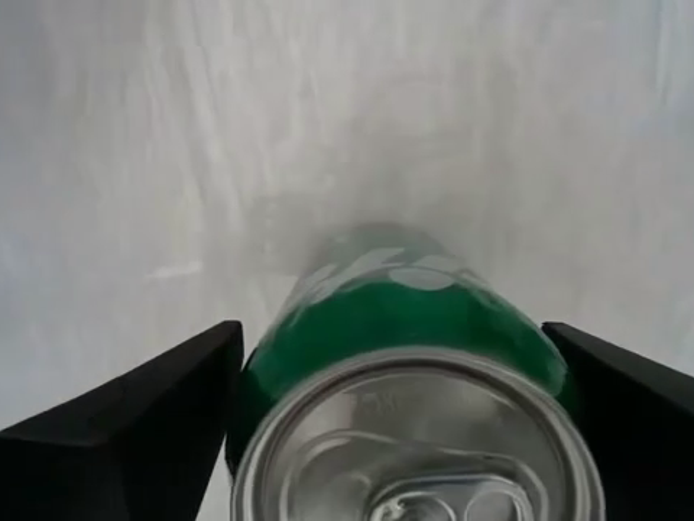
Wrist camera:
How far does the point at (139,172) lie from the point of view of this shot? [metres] 0.187 m
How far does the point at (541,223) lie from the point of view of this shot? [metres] 0.192 m
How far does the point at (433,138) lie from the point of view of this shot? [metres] 0.184 m
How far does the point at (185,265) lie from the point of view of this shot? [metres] 0.195 m
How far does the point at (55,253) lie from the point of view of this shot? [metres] 0.194 m
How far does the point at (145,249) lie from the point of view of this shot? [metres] 0.194 m
